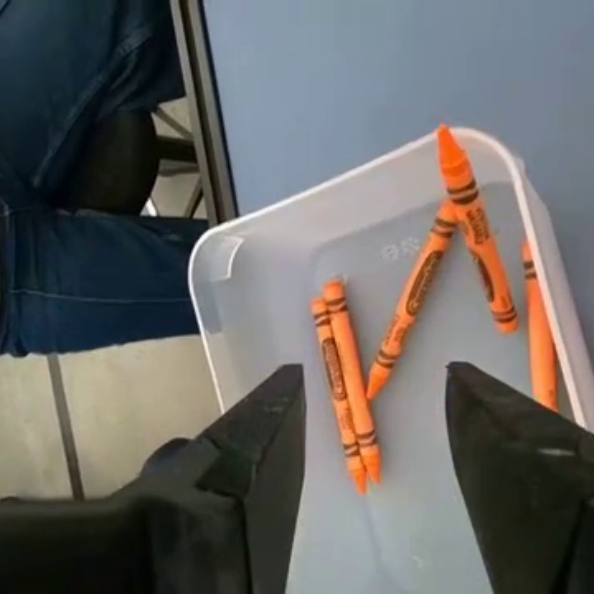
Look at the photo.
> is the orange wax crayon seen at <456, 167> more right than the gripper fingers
Yes.
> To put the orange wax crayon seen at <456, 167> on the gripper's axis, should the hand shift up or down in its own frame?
Shift up.
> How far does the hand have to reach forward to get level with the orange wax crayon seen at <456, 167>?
0.053 m from the fingertips.
